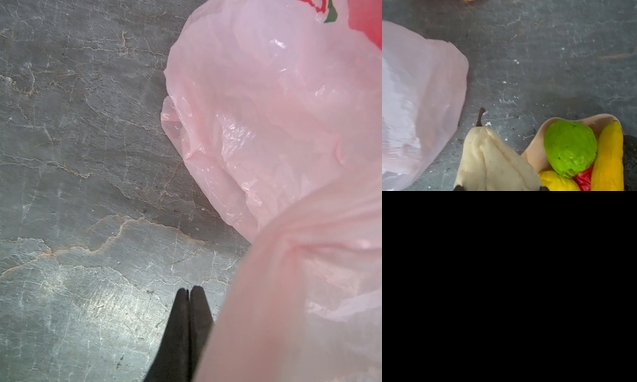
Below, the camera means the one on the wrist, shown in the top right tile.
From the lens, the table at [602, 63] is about 34.0 centimeters away.
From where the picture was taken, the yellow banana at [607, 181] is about 19.4 centimeters away.
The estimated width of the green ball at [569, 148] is 7.1 centimeters.
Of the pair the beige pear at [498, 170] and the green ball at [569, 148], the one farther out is the green ball.
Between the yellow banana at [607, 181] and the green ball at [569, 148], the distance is 5.8 centimeters.
